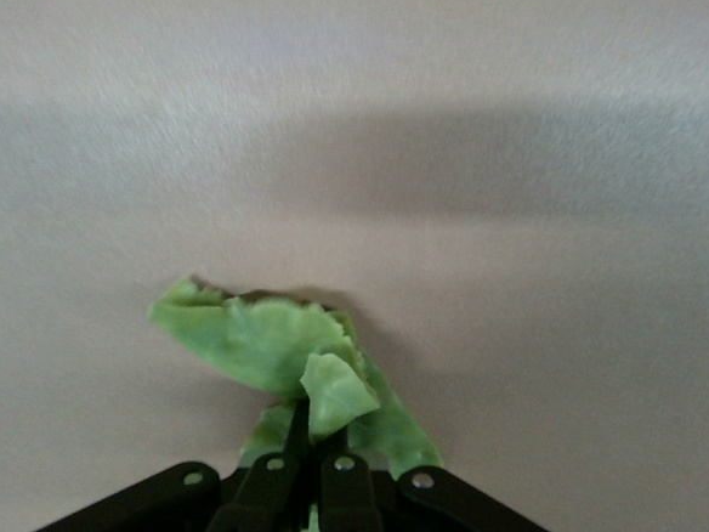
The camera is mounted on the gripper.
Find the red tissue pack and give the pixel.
This image doesn't seem to have a red tissue pack in it.
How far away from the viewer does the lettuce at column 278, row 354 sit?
147 mm
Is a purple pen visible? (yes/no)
no
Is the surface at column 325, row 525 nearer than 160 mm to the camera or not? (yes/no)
yes
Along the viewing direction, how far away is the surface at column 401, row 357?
154 mm
